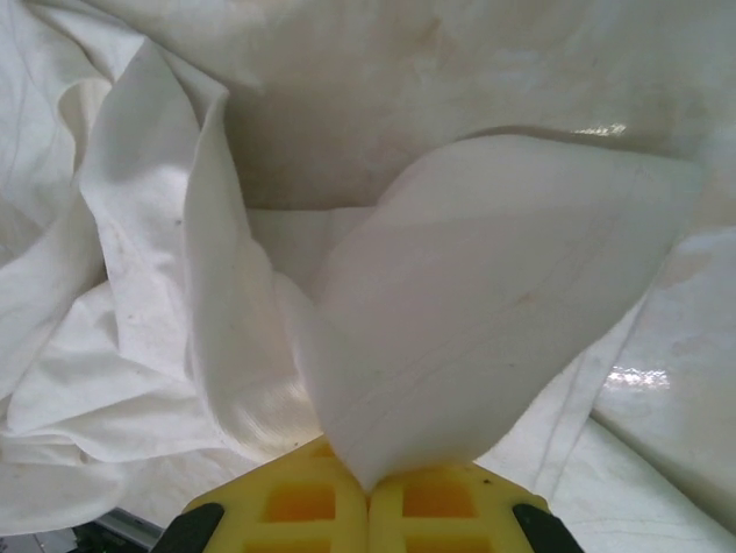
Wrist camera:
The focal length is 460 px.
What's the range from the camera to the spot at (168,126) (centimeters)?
19.2 centimeters, roughly.
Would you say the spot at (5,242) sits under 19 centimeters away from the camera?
Nope.
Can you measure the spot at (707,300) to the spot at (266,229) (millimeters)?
Roughly 179 millimeters in a straight line.
